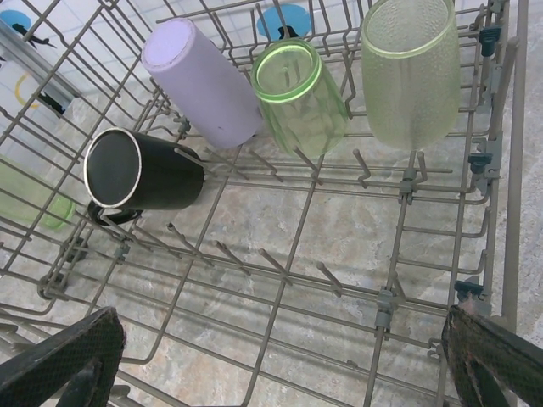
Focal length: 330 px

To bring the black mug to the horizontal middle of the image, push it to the right.
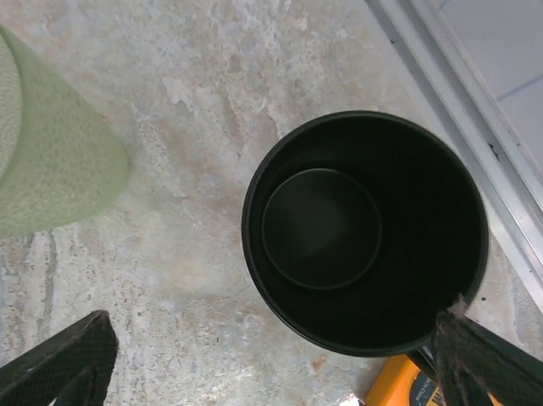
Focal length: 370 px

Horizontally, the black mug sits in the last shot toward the right.
